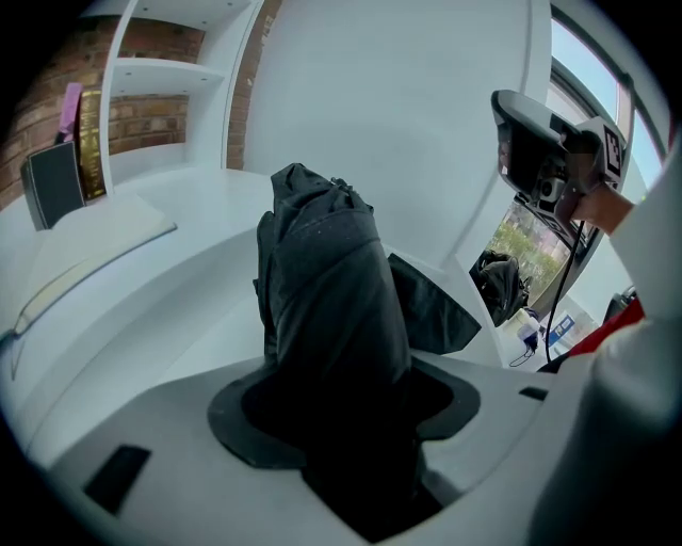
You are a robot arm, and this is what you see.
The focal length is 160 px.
Looking at this photo, is the folded umbrella at <328, 287> or the spot at <232, 137> farther from where the picture was taken? That would be the spot at <232, 137>.
Given the spot at <390, 210> and the spot at <314, 321>, return the one closer to the camera. The closer one is the spot at <314, 321>.
Of the spot at <369, 144> and the spot at <404, 237>, which lies nearer to the camera? Pretty sure it's the spot at <369, 144>.
